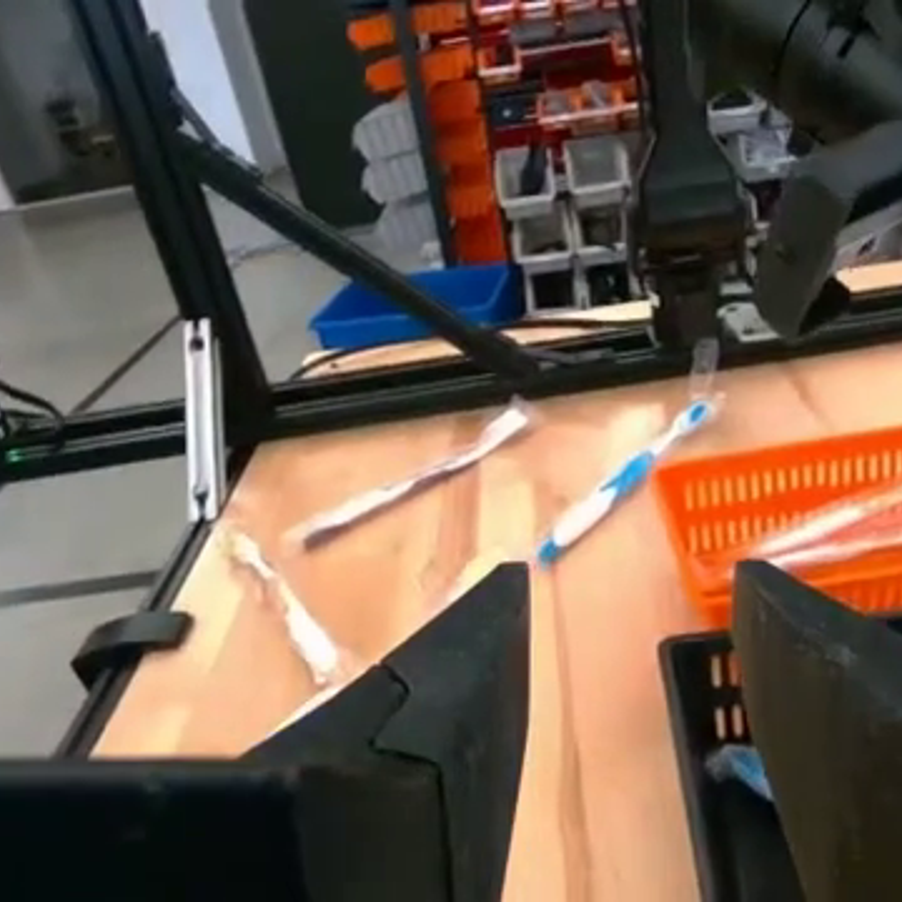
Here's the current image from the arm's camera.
Q1. Left of the end effector or right of it, where's the orange bin @ (x=732, y=497)?
A1. right

Q2. Current distance from fingertips to the toothbrush @ (x=582, y=514) (cm)?
A2. 36.9 cm

Q3. How far does the arm still need to advance before the fingertips are even with the orange bin @ (x=732, y=497) (cm)?
A3. 29.4 cm

